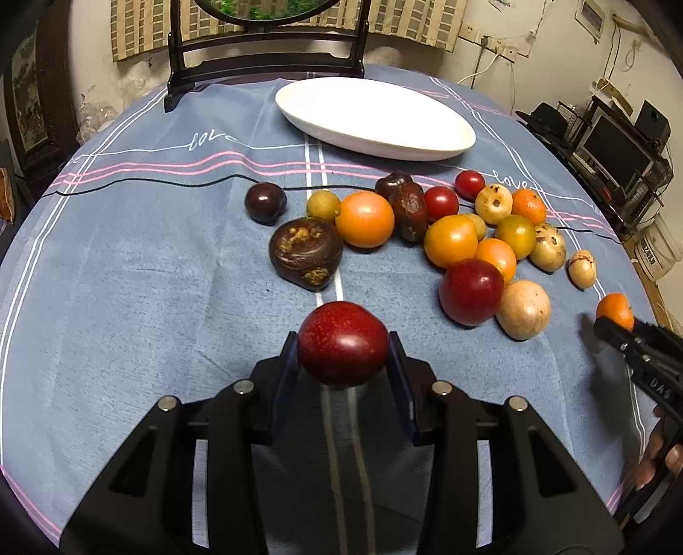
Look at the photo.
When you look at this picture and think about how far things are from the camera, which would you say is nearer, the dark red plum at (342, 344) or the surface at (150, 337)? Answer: The dark red plum at (342, 344)
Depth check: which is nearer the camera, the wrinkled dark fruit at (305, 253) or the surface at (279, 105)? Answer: The wrinkled dark fruit at (305, 253)
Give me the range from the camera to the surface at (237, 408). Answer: 6.4cm
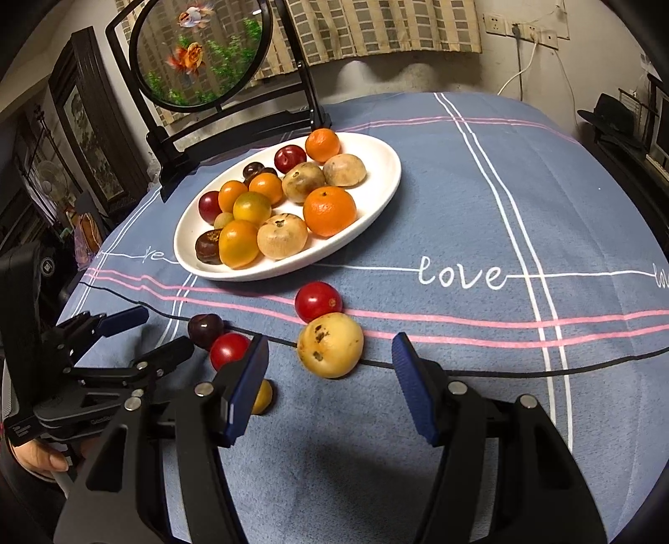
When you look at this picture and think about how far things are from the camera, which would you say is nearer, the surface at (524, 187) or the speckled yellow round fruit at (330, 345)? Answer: The speckled yellow round fruit at (330, 345)
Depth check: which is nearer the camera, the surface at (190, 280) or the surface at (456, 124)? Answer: The surface at (190, 280)
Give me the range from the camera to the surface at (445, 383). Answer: 7.9cm
